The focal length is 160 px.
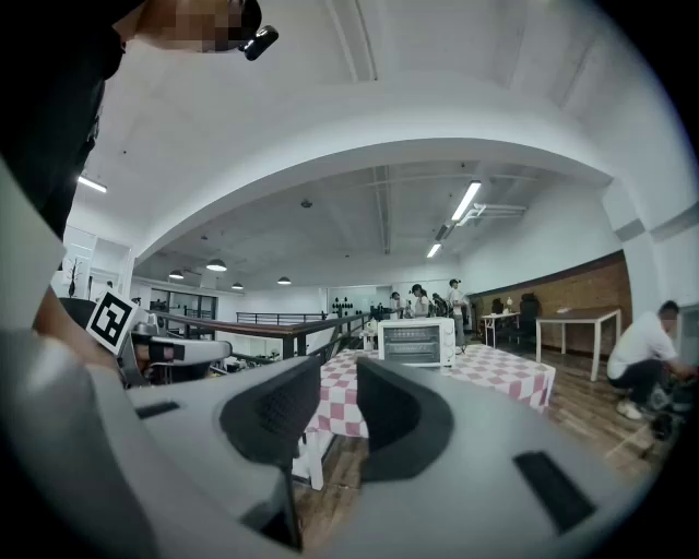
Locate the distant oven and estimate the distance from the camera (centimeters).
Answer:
(416, 342), 105.2 centimeters

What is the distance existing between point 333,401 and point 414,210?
432.3 centimetres

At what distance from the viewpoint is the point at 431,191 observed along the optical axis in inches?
119.62

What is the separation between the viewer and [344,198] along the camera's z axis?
3.36 metres

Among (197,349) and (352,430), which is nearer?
(197,349)

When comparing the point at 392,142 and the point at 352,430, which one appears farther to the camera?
the point at 392,142

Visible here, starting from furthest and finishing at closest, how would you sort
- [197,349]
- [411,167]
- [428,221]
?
1. [428,221]
2. [411,167]
3. [197,349]

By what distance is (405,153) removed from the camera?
96.3 centimetres

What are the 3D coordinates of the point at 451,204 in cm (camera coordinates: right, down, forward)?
(269.1, -186.5, 336.1)

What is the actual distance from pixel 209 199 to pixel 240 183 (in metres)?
0.53

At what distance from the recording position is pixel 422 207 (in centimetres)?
364.6

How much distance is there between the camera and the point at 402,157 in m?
1.00

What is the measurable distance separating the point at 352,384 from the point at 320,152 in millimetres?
1480

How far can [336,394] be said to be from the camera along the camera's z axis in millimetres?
630

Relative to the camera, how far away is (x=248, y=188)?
1250mm

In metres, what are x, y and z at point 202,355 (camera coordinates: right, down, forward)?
(-0.175, 0.094, 0.163)

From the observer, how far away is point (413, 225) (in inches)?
177.45

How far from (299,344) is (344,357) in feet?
1.17
